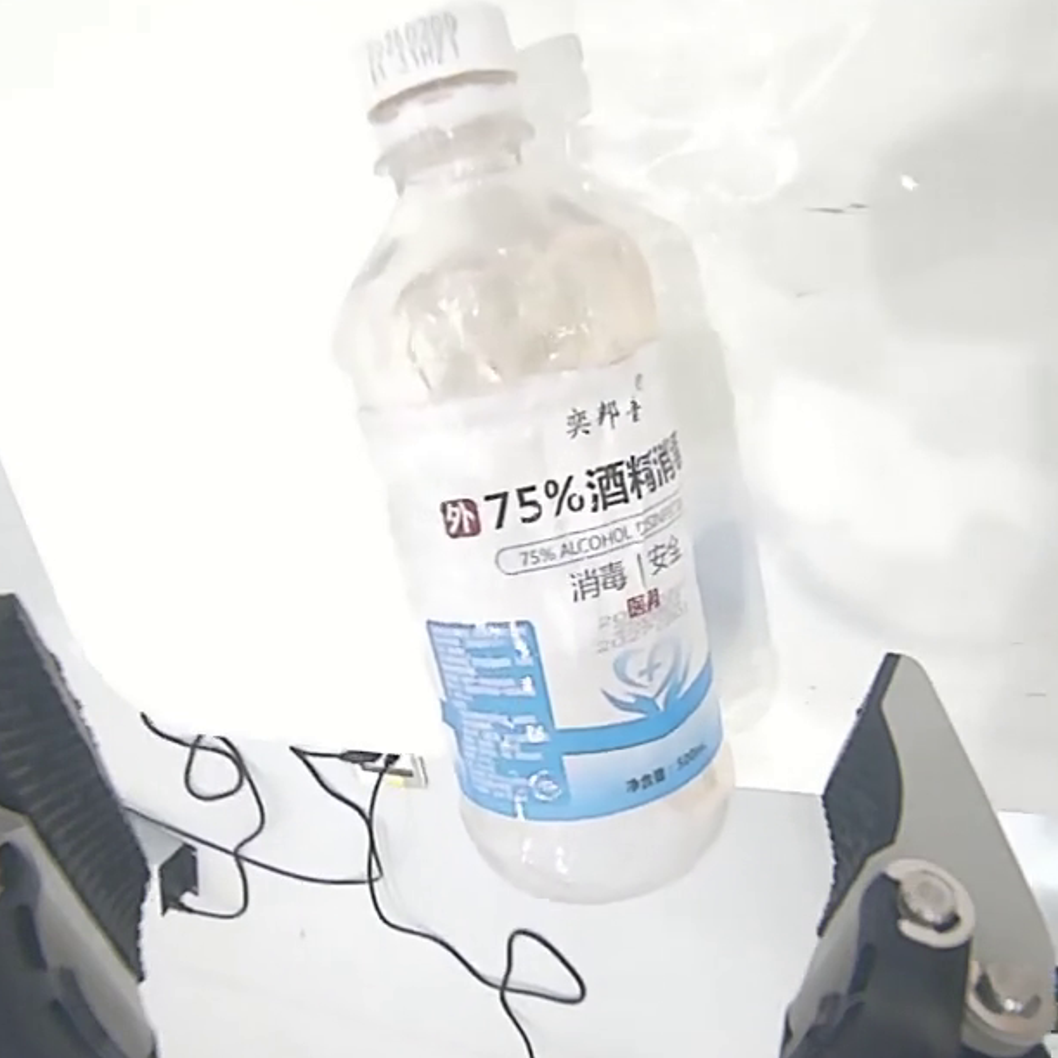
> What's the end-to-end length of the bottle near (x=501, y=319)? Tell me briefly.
About 17.7 centimeters, I think.
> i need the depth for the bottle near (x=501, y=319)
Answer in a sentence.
It's 14.9 centimeters away.
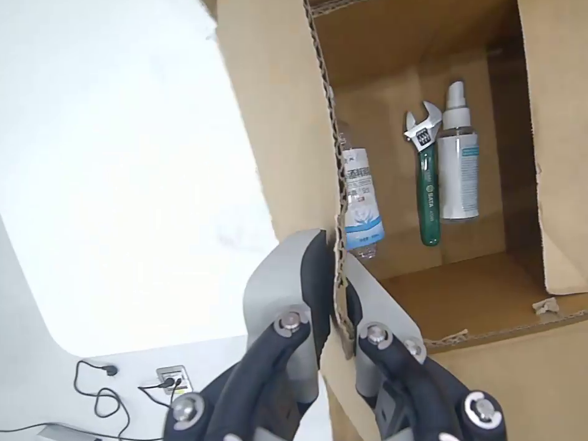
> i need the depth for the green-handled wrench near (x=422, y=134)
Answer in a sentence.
It's 30.7 centimeters away.
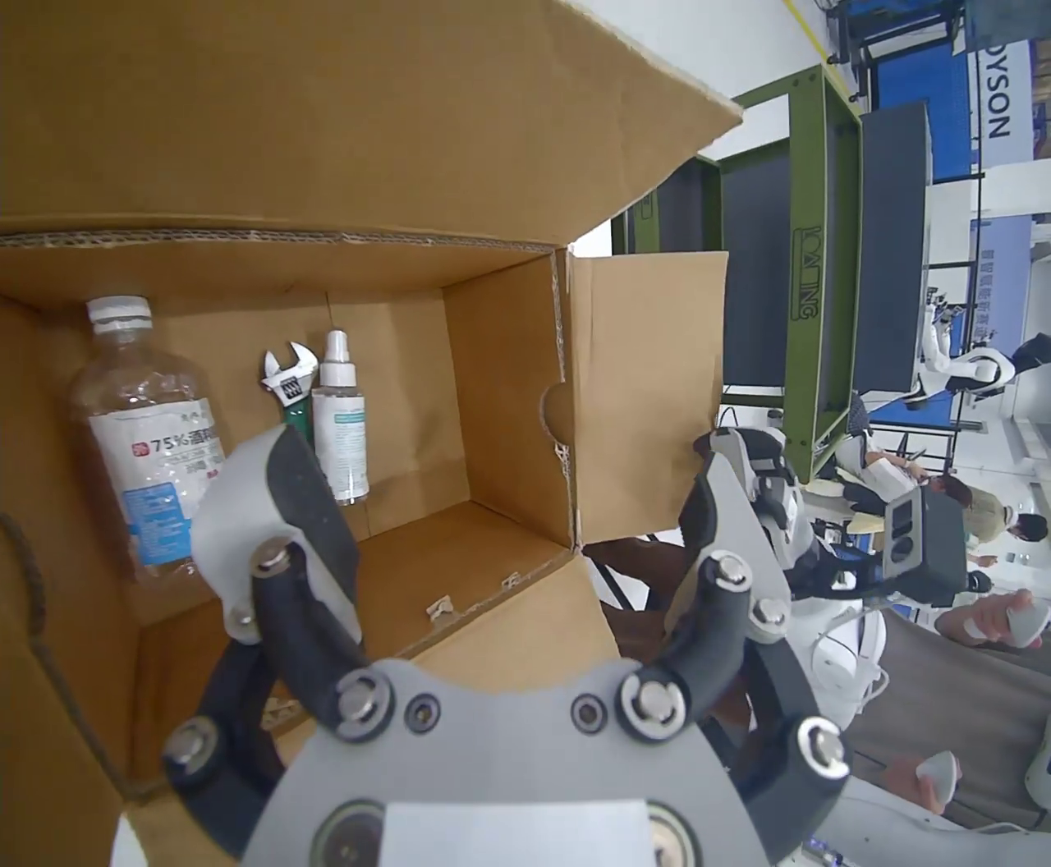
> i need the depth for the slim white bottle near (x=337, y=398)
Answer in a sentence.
It's 30.6 centimeters away.
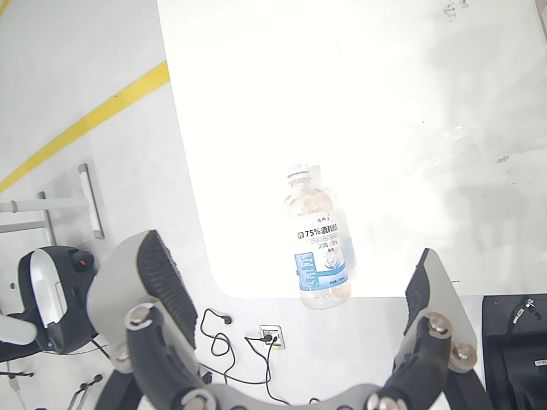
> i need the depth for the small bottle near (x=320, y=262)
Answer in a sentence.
It's 30.8 centimeters away.
